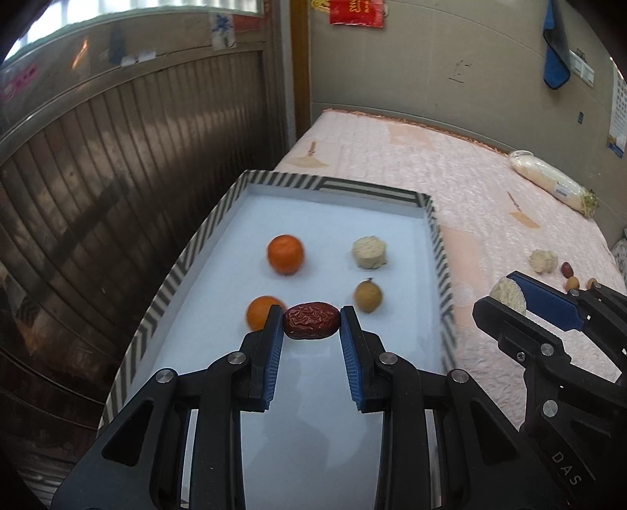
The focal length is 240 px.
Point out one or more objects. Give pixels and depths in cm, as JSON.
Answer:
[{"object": "smooth matt white tray floor", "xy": [314, 392], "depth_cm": 14.9}]

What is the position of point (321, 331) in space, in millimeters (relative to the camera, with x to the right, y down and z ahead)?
(5, 36, 111)

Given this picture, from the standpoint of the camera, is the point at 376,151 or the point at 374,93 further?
the point at 374,93

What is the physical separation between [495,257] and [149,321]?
1.171 ft

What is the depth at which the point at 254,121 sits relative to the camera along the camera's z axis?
49.7 centimetres

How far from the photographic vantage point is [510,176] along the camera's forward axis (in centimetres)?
38.1

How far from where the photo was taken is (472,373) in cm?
14.8

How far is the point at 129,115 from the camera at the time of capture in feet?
0.639

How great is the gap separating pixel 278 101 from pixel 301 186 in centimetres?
47.4

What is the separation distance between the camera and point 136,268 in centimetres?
27.3

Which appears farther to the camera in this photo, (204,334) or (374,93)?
(374,93)

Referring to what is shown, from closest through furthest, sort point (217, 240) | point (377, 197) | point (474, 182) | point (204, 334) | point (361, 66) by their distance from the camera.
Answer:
1. point (204, 334)
2. point (217, 240)
3. point (377, 197)
4. point (474, 182)
5. point (361, 66)

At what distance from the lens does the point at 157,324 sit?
0.159 m

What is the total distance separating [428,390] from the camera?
0.209 ft

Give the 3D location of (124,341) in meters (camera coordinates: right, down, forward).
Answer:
(-0.264, 0.122, 0.252)

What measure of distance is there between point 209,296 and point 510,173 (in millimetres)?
627

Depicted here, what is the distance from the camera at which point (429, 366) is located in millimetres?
156

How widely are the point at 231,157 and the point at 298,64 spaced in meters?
0.388
